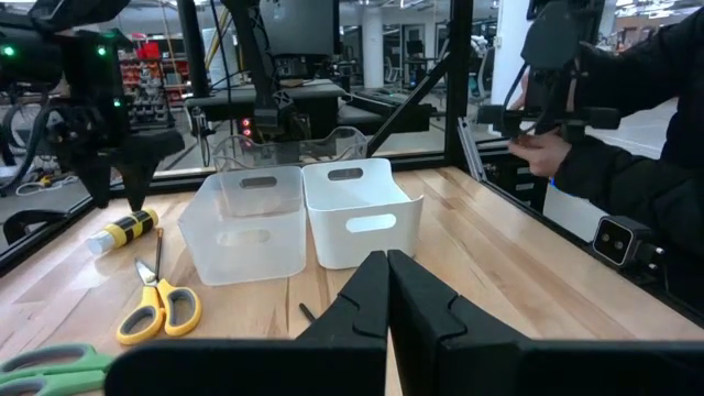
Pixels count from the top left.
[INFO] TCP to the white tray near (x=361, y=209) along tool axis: 273 millimeters
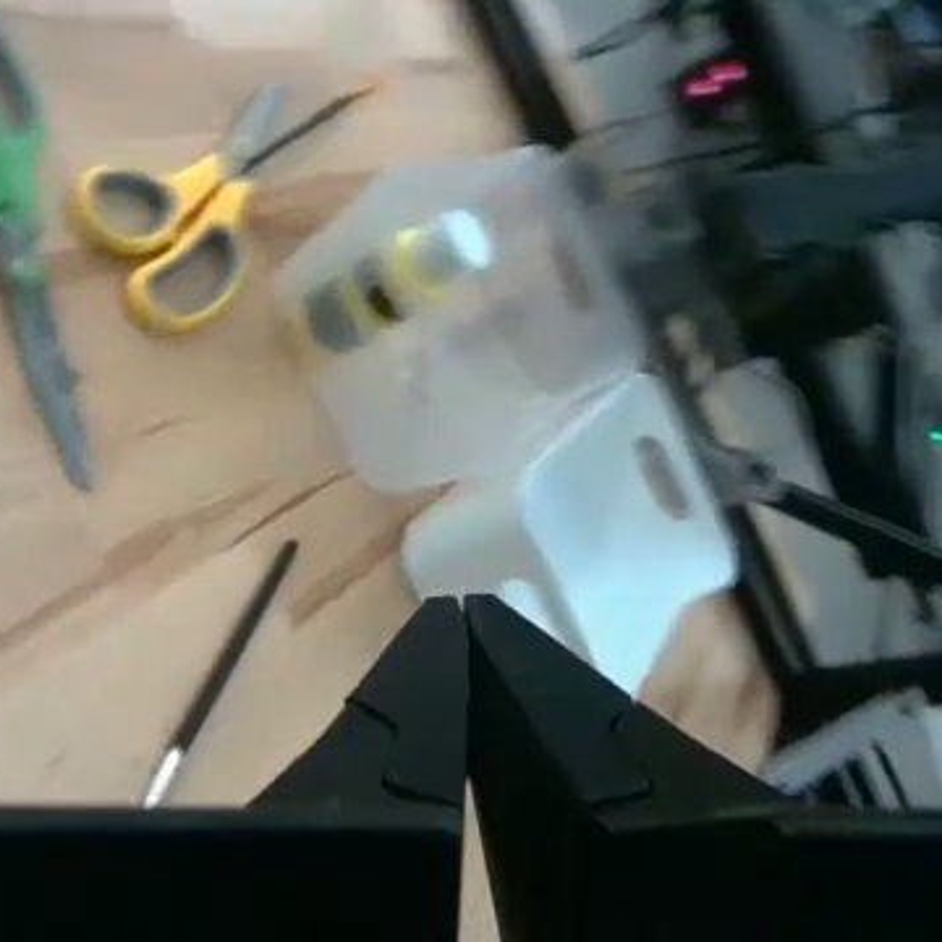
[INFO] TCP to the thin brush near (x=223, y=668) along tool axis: 184 millimeters
